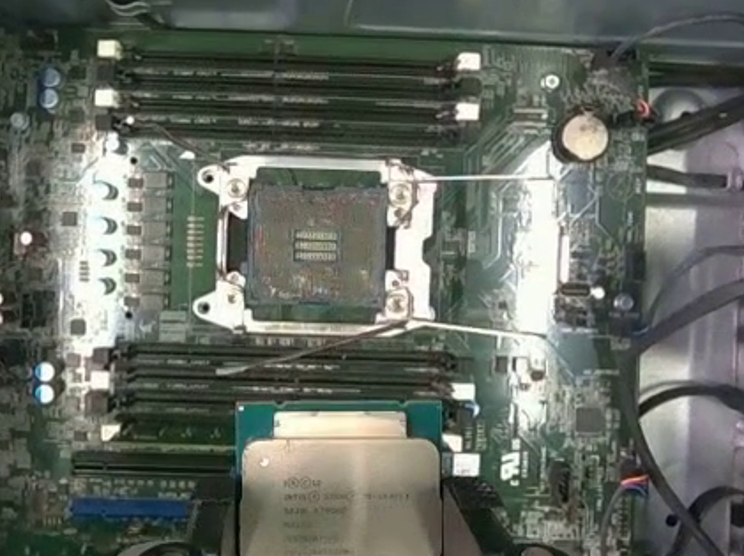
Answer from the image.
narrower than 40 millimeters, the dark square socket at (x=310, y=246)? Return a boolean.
false
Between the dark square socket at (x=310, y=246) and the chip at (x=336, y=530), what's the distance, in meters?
0.163 meters
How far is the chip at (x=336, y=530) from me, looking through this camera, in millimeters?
147 millimeters
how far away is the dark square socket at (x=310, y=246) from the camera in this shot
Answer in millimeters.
300 millimeters
